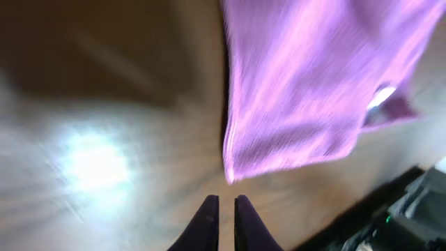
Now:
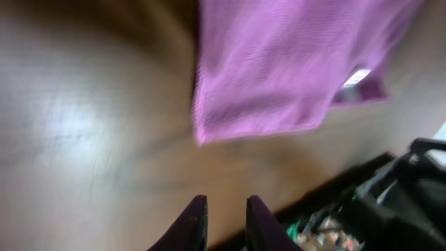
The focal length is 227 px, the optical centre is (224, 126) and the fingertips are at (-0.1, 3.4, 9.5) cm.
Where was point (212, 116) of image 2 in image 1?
[242, 154]
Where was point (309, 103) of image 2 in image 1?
[340, 129]
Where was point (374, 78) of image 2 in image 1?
[400, 95]
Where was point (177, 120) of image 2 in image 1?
[208, 162]
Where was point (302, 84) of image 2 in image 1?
[331, 113]
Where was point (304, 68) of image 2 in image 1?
[332, 98]
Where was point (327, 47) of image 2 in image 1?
[354, 75]
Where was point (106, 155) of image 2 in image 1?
[136, 205]
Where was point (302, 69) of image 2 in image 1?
[330, 99]
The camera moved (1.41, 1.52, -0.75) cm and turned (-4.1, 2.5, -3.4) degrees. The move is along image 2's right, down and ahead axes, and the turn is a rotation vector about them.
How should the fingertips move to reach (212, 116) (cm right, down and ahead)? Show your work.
Same point in image 1: (242, 154)
Lens distortion: small
With the camera's turn undone = (242, 154) rotated by (4.1, -2.5, 3.4) degrees = (231, 138)
Parallax in y = 138 − 116 = 22 px
Pixels from centre = 138 − 126 = 12 px
Depth = (focal length × move down − pixels from centre × move ahead) ÷ parallax = (227 × 1.52 − 12 × (-0.75)) ÷ 22 = (345.04 − (-9)) ÷ 22 = 354.04 ÷ 22 = 16.1 cm
Right of the camera = (x − centre x) × depth ÷ focal length = (212 − 224) × 16.1 ÷ 227 = -0.9 cm
Down from the camera = (y − centre y) × depth ÷ focal length = (116 − 126) × 16.1 ÷ 227 = -0.7 cm
Offset = (right, down, depth) − fingertips = (-0.9, -0.7, 16.1) − (-0.1, 3.4, 9.5) = (-0.8, -4.1, 6.6) cm
Would closing now pinch that exact spot? no
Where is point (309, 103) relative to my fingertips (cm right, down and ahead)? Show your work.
Same point in image 1: (340, 129)
Lens distortion: small
With the camera's turn undone = (340, 129) rotated by (4.1, -2.5, 3.4) degrees = (328, 119)
Parallax in x = 328 − 309 = 19 px
Pixels from centre = 328 − 224 = 104 px
Depth = (focal length × move right − pixels from centre × move ahead) ÷ parallax = (227 × 1.41 − 104 × (-0.75)) ÷ 19 = (320.07 − (-78)) ÷ 19 = 398.07 ÷ 19 = 21.0 cm
Right of the camera = (x − centre x) × depth ÷ focal length = (309 − 224) × 21.0 ÷ 227 = 7.9 cm
Down from the camera = (y − centre y) × depth ÷ focal length = (103 − 126) × 21.0 ÷ 227 = -2.1 cm
Offset = (right, down, depth) − fingertips = (7.9, -2.1, 21.0) − (-0.1, 3.4, 9.5) = (8.0, -5.5, 11.5) cm
Would closing now pinch that exact spot? no
